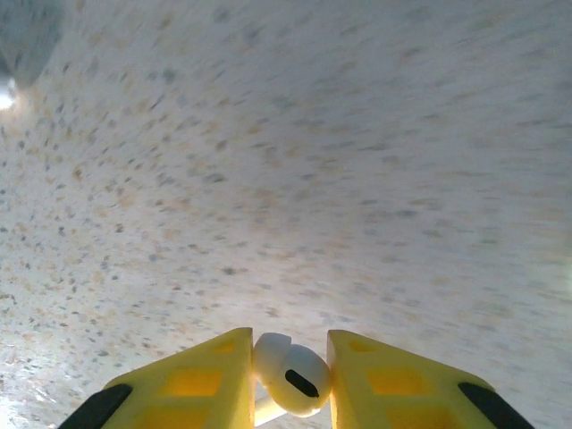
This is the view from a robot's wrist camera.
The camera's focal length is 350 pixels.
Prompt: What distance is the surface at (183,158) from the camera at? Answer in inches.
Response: 5.0 in

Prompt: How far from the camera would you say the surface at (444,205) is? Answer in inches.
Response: 5.0 in

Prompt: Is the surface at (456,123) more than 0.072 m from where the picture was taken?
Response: yep

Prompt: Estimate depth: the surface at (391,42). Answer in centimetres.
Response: 11.3 cm

